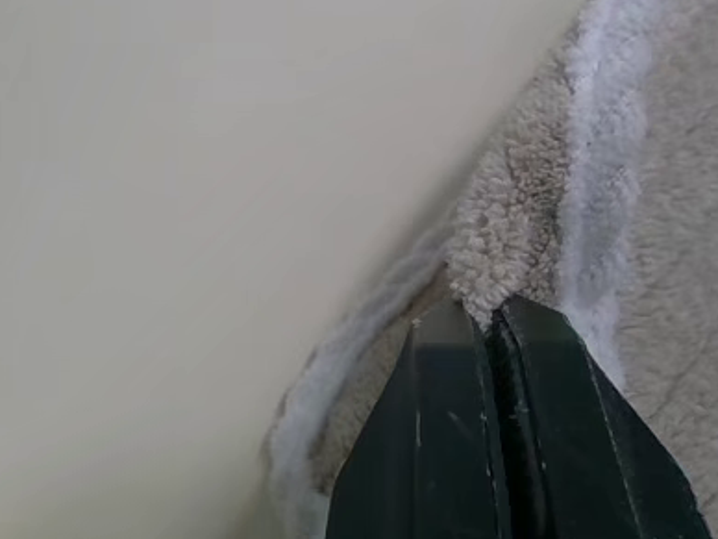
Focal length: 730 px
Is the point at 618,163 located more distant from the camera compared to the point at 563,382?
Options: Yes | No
Yes
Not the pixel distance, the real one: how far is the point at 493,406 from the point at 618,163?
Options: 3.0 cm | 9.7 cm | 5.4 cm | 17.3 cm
5.4 cm
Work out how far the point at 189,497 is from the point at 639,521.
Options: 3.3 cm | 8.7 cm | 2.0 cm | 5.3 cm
8.7 cm
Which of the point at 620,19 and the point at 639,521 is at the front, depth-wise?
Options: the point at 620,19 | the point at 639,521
the point at 639,521
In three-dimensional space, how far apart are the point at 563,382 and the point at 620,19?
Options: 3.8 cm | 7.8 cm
7.8 cm
